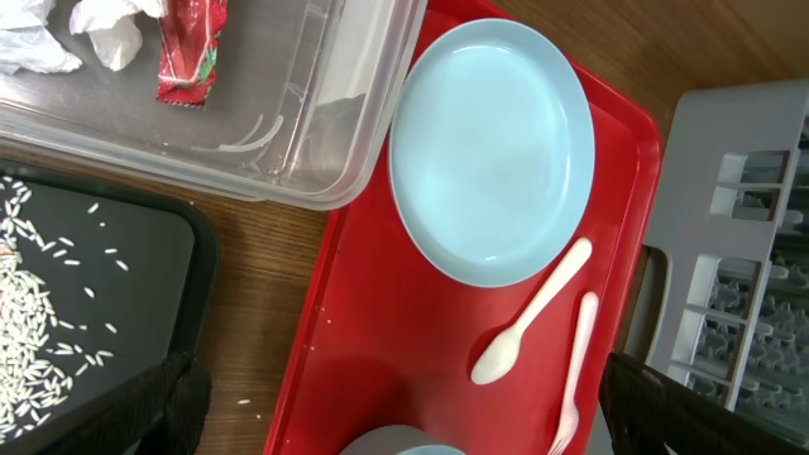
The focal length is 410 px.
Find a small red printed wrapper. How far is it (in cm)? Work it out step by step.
Pixel: (192, 24)
Edges: (162, 50), (216, 53)
Size in pixels = √((216 − 162)² + (53 − 50)²) = 54 px
Physical size ≈ 2.7 cm
Distance = focal length × physical size / size in pixels = 410 × 2.7 / 54 = 20.5 cm
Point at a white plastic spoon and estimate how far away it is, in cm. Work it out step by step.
Pixel: (498, 359)
Edges: (478, 383), (591, 243)
Size in pixels = √((591 − 478)² + (383 − 243)²) = 180 px
Physical size ≈ 15.4 cm
Distance = focal length × physical size / size in pixels = 410 × 15.4 / 180 = 35.1 cm
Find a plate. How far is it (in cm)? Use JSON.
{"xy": [493, 140], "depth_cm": 30.5}
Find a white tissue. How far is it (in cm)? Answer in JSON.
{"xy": [91, 20], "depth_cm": 17.3}
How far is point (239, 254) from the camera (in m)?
0.24
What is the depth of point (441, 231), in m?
0.29
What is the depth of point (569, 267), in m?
0.35
